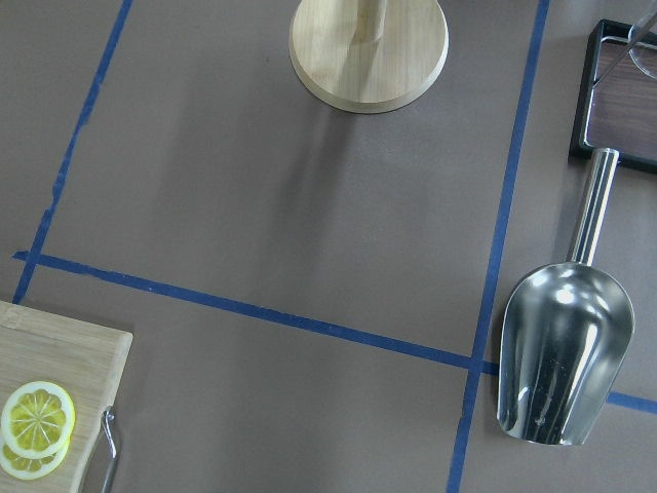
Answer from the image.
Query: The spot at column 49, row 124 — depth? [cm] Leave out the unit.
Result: 45.0
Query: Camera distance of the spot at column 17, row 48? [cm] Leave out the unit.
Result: 46.7
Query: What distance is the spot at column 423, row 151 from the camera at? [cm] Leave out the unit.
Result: 43.7
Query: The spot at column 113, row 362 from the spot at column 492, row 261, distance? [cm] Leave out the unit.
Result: 33.3
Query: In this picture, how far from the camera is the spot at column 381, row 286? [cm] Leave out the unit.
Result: 41.4
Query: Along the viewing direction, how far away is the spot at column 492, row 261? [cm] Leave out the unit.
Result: 41.7
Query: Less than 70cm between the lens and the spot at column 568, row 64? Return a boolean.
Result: true
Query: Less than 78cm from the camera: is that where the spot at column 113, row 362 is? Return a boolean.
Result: true
